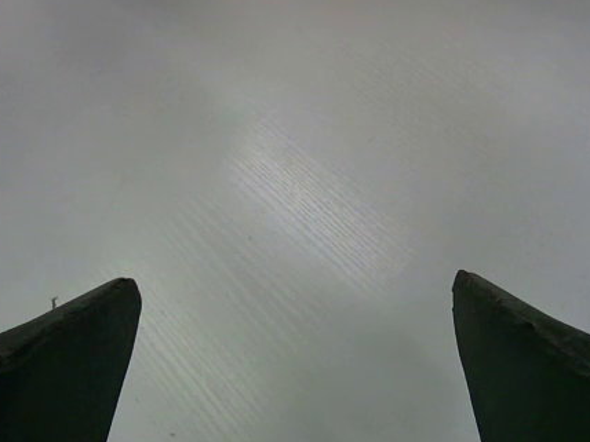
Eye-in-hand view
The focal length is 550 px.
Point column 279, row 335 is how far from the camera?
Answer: 315 mm
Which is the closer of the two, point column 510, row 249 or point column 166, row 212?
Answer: point column 510, row 249
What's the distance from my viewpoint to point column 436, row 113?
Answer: 326 mm
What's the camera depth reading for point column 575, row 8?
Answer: 322 mm
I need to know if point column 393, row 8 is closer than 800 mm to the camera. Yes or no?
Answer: yes
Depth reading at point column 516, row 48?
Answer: 325 mm
